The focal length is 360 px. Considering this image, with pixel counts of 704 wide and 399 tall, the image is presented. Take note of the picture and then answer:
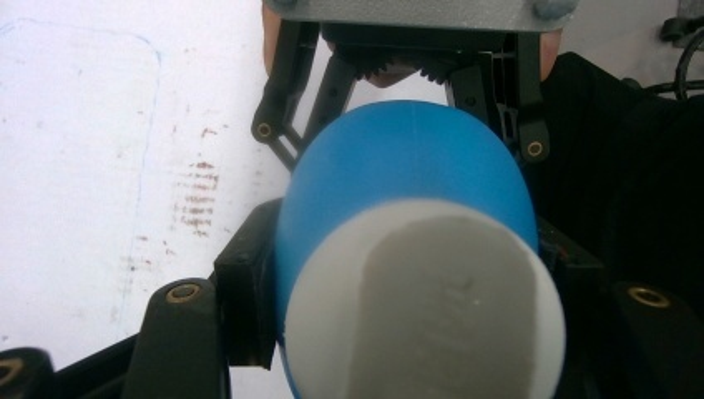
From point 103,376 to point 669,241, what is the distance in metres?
0.441

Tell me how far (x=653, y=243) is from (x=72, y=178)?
0.578 m

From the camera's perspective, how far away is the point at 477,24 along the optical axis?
3.02 inches

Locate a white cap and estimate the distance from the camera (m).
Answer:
(424,306), 0.057 m

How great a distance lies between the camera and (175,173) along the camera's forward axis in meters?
0.355

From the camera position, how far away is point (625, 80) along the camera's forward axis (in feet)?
3.218

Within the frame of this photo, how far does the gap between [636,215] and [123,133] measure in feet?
1.723

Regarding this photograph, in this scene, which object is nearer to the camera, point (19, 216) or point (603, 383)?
point (603, 383)

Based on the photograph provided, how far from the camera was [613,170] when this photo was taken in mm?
399

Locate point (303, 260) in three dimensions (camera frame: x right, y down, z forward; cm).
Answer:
(-1.0, 1.2, 7.1)

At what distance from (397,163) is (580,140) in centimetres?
45.3

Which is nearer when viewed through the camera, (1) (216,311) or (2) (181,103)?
(1) (216,311)

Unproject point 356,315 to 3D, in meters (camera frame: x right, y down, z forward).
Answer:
(0.001, 0.018, 0.057)

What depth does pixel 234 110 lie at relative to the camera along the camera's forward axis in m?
0.354

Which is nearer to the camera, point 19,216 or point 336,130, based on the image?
point 336,130

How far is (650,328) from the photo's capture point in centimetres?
6.1

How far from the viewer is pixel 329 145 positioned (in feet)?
0.258

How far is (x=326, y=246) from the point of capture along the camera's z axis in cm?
6.2
